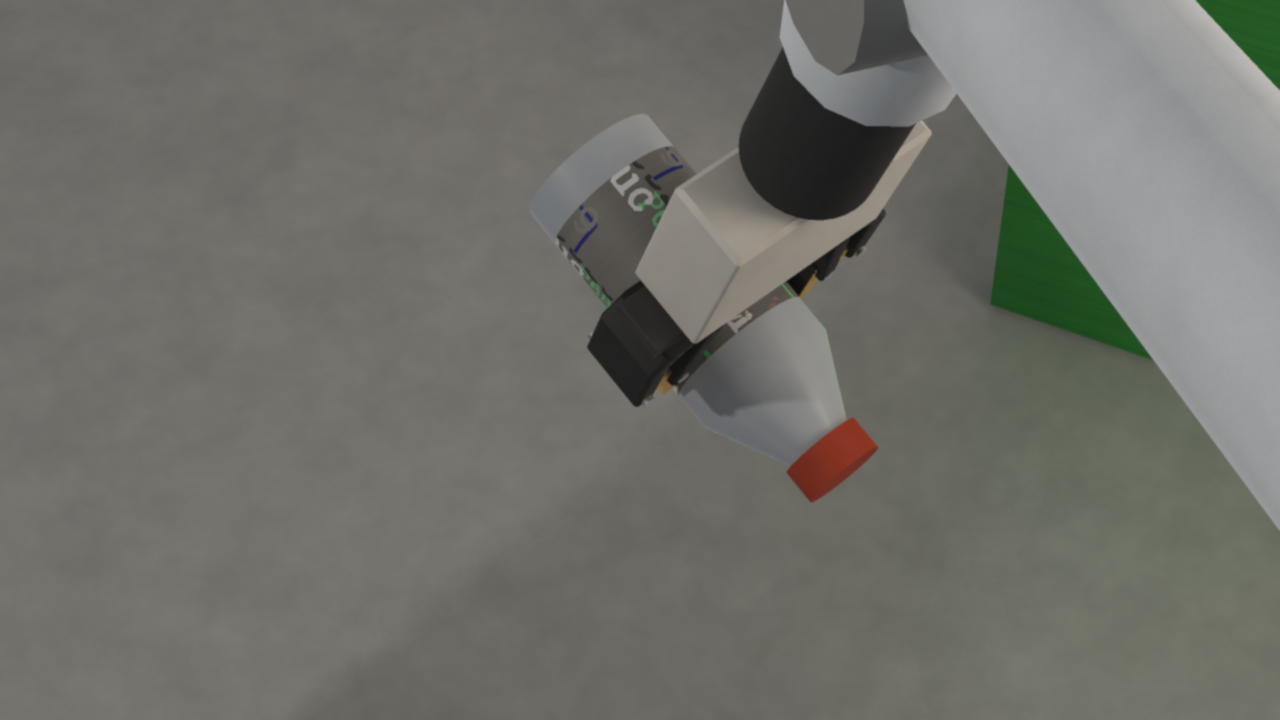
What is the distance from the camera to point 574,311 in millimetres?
2316

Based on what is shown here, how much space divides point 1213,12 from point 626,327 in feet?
4.176

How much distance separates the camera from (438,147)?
8.105 ft

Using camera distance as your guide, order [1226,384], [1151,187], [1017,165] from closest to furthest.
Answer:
[1226,384], [1151,187], [1017,165]

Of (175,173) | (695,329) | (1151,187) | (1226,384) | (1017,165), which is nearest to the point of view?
(1226,384)

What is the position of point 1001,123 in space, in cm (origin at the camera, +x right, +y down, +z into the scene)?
(8.0, -5.2, 56.6)

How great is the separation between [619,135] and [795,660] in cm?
121.5

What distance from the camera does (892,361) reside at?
7.452 ft

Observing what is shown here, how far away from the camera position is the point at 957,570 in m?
2.107

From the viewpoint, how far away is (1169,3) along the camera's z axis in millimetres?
552

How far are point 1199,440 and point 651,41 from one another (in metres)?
0.715

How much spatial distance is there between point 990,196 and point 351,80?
0.639 m

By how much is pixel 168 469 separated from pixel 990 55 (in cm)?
169.5

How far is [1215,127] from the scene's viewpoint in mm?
511

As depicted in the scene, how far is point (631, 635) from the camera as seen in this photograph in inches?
81.20

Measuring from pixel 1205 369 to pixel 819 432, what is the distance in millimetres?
383

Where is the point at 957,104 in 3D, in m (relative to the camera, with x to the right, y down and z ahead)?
(0.311, -0.250, 2.511)

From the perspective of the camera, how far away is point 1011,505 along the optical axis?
2155mm

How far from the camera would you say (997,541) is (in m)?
2.128

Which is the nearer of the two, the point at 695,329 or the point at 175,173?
the point at 695,329

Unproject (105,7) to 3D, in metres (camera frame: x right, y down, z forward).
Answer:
(-0.546, -0.360, 2.621)
